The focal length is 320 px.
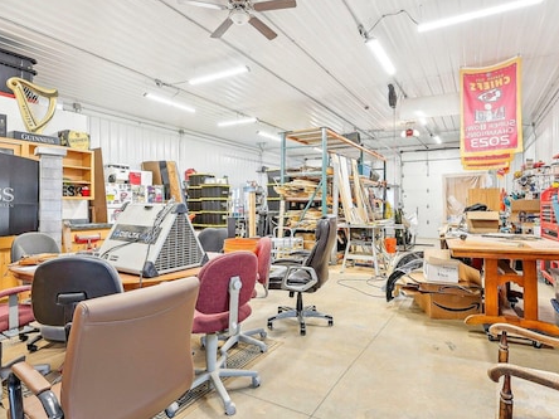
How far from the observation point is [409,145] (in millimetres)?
13102

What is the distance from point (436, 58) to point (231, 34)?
12.0ft

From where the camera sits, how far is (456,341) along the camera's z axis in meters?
3.01

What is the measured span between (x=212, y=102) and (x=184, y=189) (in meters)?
3.01

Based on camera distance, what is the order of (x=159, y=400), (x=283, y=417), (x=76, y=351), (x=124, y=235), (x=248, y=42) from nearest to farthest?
(x=76, y=351), (x=159, y=400), (x=283, y=417), (x=124, y=235), (x=248, y=42)

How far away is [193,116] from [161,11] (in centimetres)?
503

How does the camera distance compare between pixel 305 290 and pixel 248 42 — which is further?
pixel 248 42

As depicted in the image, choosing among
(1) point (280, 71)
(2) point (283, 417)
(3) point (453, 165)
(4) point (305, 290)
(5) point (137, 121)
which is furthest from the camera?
(3) point (453, 165)

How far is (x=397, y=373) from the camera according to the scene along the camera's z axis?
8.15 feet

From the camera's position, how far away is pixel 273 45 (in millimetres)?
5590

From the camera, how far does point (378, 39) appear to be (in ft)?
16.5

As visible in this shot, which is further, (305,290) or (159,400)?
(305,290)

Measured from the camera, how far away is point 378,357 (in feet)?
9.04

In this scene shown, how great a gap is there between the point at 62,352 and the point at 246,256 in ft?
7.31

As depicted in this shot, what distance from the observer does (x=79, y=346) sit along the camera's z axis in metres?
1.10

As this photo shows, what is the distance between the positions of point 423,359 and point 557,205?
10.6 feet

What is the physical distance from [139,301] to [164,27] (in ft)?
16.8

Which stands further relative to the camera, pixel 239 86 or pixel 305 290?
pixel 239 86

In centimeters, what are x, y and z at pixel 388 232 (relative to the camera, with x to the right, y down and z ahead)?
(278, 58, 804)

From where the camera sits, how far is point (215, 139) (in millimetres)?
12337

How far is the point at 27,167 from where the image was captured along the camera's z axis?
14.7 ft

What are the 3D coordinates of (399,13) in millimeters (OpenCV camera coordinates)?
(1703, -2756, 4512)

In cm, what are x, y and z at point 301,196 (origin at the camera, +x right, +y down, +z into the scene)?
(51, -27, 718)
